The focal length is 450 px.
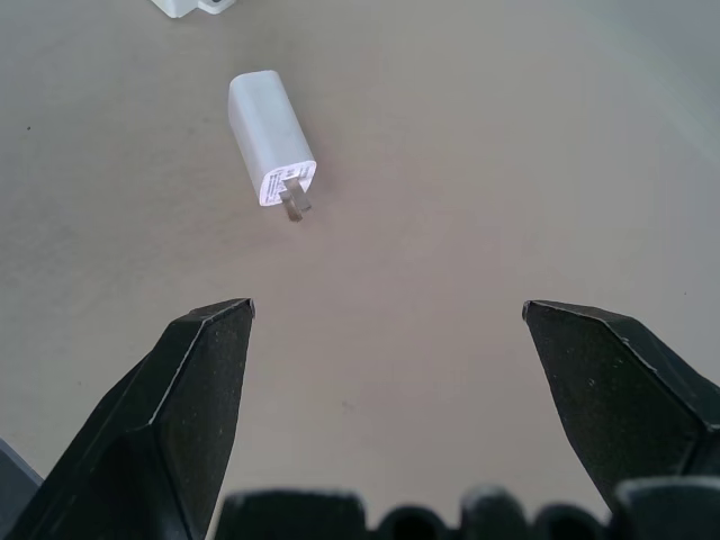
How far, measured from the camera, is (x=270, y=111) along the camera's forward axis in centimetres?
19.2

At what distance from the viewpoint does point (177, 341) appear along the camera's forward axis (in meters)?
0.071

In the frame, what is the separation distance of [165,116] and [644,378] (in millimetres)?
206

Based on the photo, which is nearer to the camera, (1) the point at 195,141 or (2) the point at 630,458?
(2) the point at 630,458

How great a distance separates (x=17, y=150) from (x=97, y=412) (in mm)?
167

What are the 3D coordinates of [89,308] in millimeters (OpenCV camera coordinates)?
(-103, 15, 170)

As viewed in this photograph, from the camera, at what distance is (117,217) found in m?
0.182

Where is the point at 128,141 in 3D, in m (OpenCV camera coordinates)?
(-0.099, -0.056, 0.193)

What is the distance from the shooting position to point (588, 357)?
78 millimetres

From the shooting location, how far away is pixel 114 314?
172 mm

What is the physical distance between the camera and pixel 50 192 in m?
0.176

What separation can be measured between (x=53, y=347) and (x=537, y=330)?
0.549 ft

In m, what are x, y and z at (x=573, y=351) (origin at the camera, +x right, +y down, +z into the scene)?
(0.041, 0.015, 0.083)

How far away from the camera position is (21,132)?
17.8 centimetres

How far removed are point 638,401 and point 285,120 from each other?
169 millimetres

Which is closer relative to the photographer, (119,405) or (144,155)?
(119,405)

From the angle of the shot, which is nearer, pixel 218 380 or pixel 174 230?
pixel 218 380

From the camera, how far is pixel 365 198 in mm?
224

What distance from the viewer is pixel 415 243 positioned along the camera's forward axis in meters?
0.226

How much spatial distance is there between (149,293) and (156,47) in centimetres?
11.9

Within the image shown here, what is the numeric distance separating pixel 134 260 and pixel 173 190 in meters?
0.035
